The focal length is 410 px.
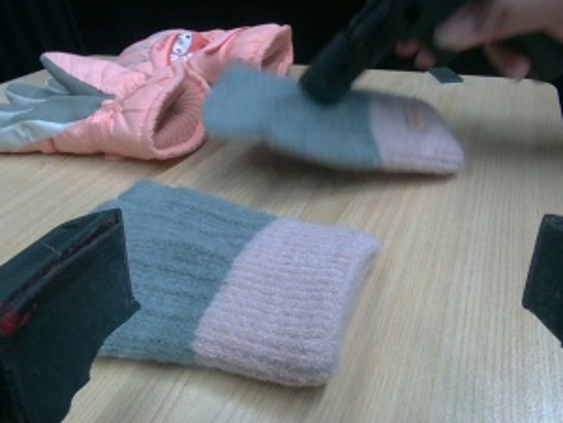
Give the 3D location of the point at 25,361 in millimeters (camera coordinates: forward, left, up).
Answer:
(63, 39, -23)

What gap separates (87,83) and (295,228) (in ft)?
0.775

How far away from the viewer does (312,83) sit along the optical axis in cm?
24.6

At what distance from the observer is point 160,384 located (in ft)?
0.485

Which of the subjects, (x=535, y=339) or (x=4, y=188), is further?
(x=4, y=188)

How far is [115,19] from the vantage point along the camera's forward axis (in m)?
1.101

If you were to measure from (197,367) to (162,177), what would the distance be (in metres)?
0.155

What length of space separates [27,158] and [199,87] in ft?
0.475

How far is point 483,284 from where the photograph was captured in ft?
0.571

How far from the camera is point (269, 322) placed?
0.479 feet

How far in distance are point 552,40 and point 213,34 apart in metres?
0.307

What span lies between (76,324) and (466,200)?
20.9 centimetres

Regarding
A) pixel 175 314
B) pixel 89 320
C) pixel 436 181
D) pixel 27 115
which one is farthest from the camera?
pixel 27 115

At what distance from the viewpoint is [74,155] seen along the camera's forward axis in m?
0.316

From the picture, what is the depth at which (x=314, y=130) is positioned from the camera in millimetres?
239

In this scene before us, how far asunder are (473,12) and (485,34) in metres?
0.014

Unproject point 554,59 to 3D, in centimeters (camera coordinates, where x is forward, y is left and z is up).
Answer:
(22.8, -15.6, 8.7)

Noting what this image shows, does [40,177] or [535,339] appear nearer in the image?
[535,339]

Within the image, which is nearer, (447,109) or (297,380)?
(297,380)

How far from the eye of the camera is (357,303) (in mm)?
172

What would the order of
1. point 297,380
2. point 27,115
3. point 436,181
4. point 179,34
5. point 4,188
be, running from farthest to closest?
1. point 179,34
2. point 27,115
3. point 4,188
4. point 436,181
5. point 297,380

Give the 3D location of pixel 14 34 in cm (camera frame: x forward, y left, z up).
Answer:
(131.1, 85.6, 56.5)

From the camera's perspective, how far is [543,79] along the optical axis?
0.239 meters
